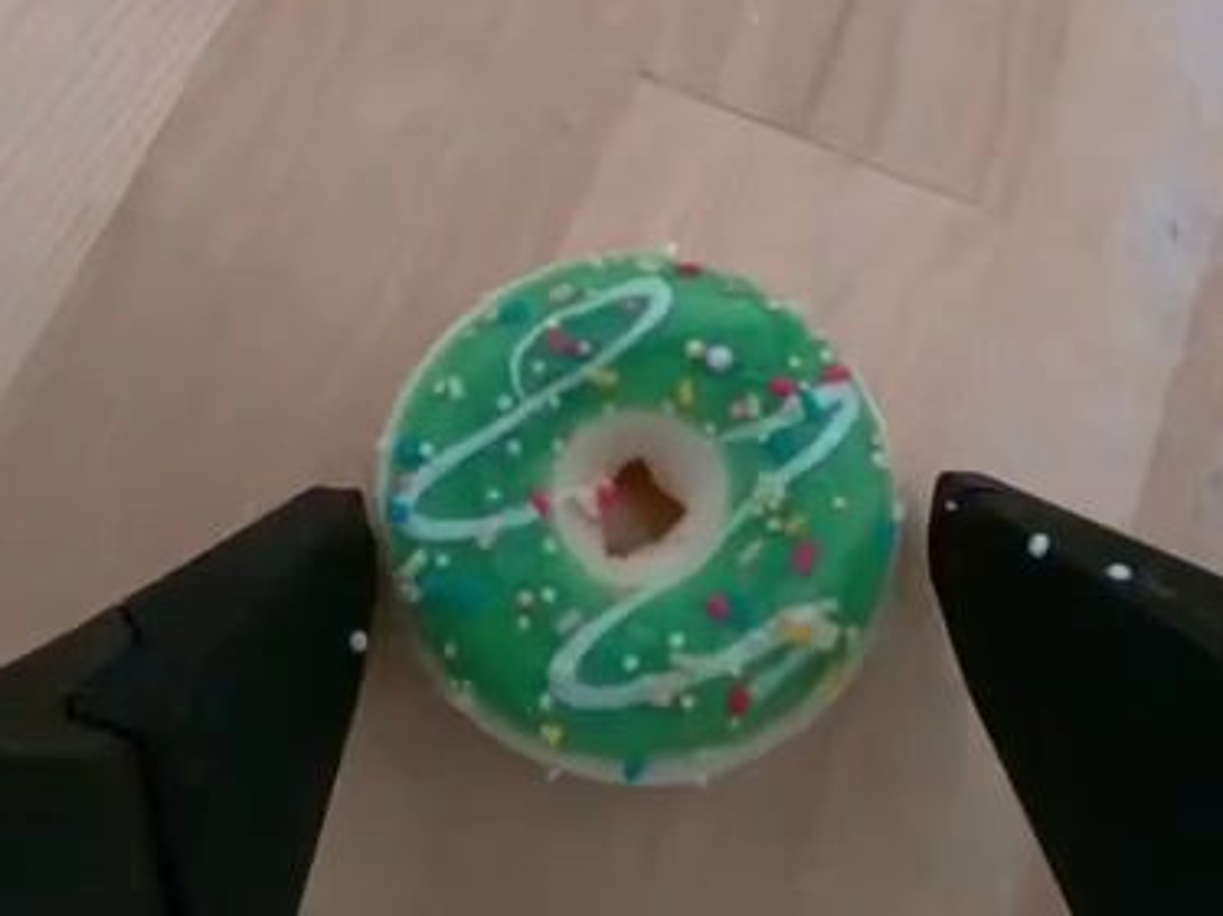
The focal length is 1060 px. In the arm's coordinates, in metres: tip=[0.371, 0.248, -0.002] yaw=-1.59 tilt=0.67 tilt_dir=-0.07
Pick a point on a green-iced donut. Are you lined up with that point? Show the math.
Green-iced donut: at (629, 394)
Where the gripper would land if lowered vertically: (658, 511)
Error right in the picture: about -0.005 m
Error up in the picture: about 0.007 m
Picture right, in the arm's axes = (cos(yaw), sin(yaw)) = (cos(-1.59), sin(-1.59)) = (-0.019, -1.000)
Picture up, in the arm's axes = (-sin(yaw), cos(yaw)) = (1.000, -0.019)
Move = error right * picture right + error up * picture up = -0.005 * (-0.019, -1.000) + 0.007 * (1.000, -0.019) = (0.007, 0.005) m
New position = tip + move = (0.371, 0.248) + (0.007, 0.005) = (0.378, 0.253) m
Distance to move = sqrt(0.007^2 + 0.005^2) = 0.009 m
Lined up (within 0.02 m)? 0.009 < 0.02, so yes
